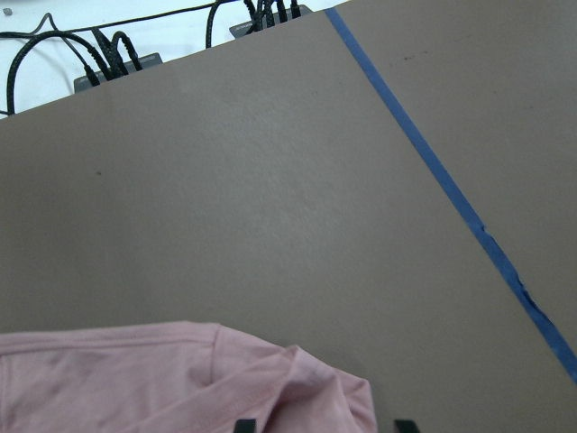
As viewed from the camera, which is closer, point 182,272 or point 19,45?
point 182,272

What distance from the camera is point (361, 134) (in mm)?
301

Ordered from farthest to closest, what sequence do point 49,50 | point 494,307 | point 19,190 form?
1. point 49,50
2. point 19,190
3. point 494,307

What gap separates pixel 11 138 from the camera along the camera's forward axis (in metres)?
0.303

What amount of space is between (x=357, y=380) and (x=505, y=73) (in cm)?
25.8

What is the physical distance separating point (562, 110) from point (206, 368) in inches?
12.13

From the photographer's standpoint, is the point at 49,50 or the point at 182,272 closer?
the point at 182,272

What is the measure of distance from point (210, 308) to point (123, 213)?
8.9 centimetres

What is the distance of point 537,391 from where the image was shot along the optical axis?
0.747 feet

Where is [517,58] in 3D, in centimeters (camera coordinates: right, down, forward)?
(18.2, -12.5, 33.1)

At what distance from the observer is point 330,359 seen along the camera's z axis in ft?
0.774

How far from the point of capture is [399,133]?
0.302 metres

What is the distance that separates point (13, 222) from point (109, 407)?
5.47 inches

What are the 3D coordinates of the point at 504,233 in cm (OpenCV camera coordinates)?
(13.8, 1.2, 26.8)

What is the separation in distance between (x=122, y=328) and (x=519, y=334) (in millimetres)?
231

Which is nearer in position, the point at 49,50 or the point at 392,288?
the point at 392,288

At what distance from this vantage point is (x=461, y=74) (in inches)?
12.78

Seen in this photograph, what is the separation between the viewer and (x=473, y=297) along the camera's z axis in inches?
9.85

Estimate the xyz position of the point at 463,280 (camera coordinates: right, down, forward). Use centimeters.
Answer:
(10.6, 4.0, 25.5)

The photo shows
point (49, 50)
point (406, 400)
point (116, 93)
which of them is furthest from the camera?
point (49, 50)

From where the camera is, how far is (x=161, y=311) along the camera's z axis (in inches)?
9.78

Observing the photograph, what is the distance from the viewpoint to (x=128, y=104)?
1.035ft

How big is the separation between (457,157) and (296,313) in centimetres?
15.7
